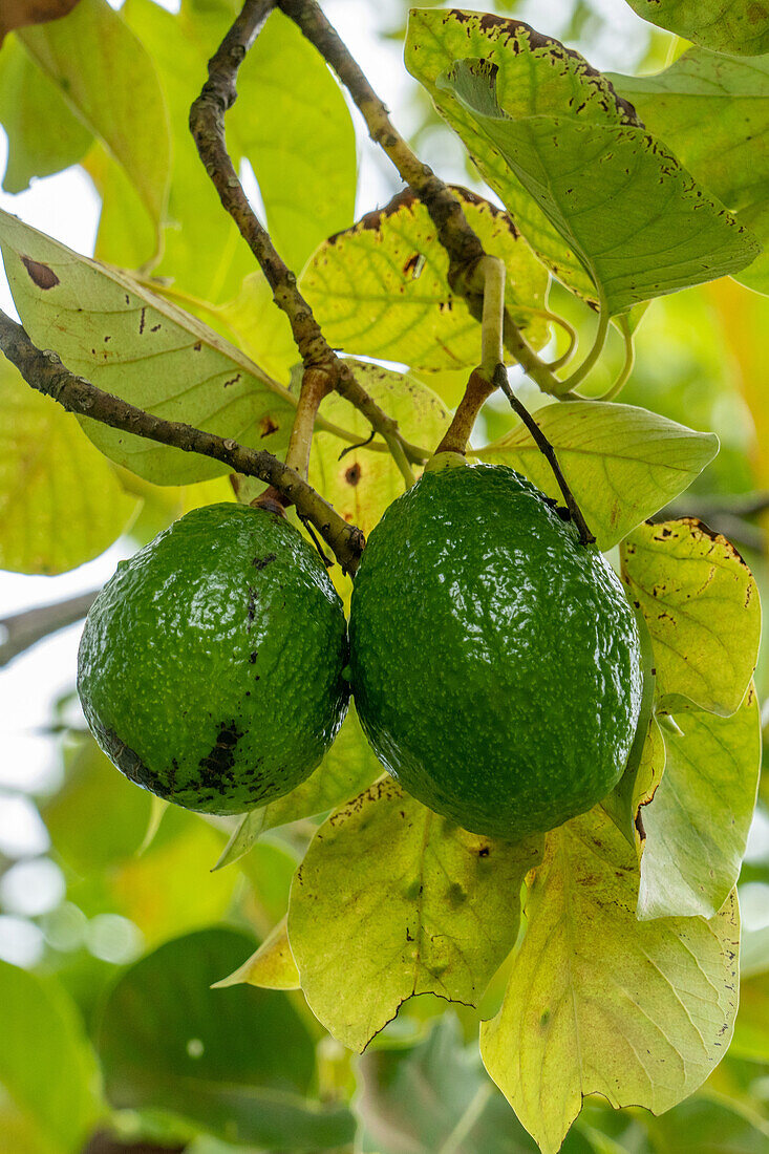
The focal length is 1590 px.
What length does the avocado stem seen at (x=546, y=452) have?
Somewhere around 6.1 cm.

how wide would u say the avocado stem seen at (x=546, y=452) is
Maybe 0.4 cm.

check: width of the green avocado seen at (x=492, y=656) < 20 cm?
Yes

